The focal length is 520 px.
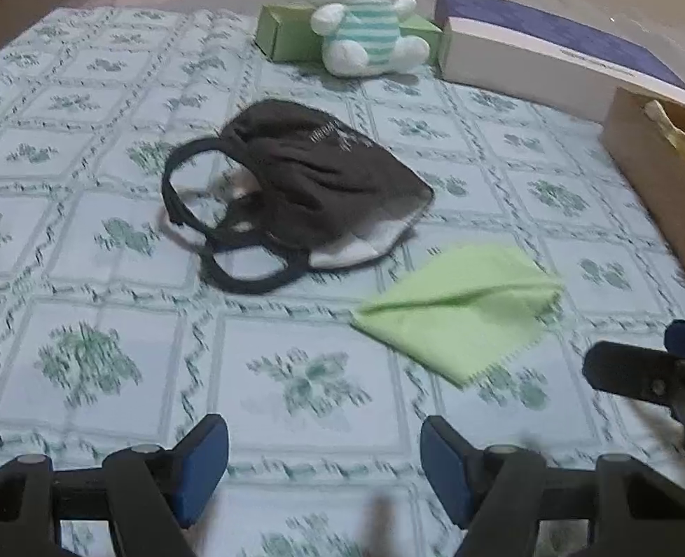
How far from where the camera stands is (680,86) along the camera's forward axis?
547 mm

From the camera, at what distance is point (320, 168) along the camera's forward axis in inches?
11.02

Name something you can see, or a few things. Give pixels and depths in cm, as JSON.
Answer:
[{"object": "white plush rabbit", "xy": [360, 0], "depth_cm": 44.5}, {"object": "folded light-green cloth", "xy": [462, 302], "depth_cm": 27.4}, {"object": "flat blue-topped box", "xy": [550, 45], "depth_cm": 52.2}, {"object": "dark face mask", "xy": [311, 190], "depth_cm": 27.2}, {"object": "small green box", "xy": [284, 32], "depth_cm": 48.4}]

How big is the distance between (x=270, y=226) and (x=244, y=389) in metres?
0.098

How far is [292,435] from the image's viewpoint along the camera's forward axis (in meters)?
0.208

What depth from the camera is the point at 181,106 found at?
399mm

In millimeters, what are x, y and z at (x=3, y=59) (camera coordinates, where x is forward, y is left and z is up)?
(426, 349, 232)

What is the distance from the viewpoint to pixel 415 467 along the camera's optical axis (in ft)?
0.677

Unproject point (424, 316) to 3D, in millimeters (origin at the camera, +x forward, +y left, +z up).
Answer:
(266, -42, -19)

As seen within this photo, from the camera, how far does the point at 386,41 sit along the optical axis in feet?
1.555

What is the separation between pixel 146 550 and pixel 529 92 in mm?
570

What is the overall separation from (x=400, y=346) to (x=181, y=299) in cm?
11.0

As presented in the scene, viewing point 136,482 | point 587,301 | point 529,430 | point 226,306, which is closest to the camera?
point 136,482

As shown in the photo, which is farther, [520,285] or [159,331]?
[520,285]

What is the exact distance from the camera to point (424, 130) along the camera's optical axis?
434mm

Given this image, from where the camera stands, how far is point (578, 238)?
350mm

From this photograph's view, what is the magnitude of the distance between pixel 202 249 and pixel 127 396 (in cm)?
9.8

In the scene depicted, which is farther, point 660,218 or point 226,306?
point 660,218
